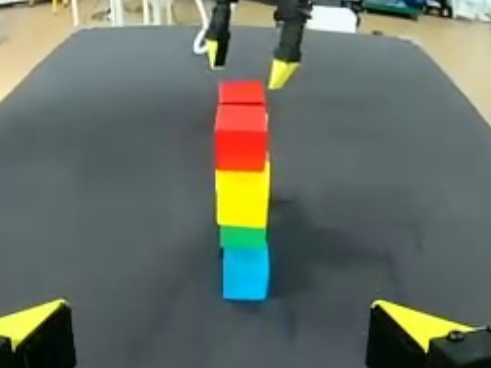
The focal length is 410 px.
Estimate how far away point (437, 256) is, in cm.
30.3
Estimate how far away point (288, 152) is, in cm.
42.1
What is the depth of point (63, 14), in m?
3.66
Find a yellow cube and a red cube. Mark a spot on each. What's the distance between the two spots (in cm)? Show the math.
Yellow cube: pixel (243, 192), depth ≈ 24.2 cm
Red cube: pixel (237, 121), depth ≈ 23.8 cm
Gap across the image ≈ 4.2 cm
Depth gap = 24.2 − 23.8 = 0.4 cm
Total distance = √(gap across the image² + depth gap²) = √(4.2² + 0.4²) = 4.2 cm
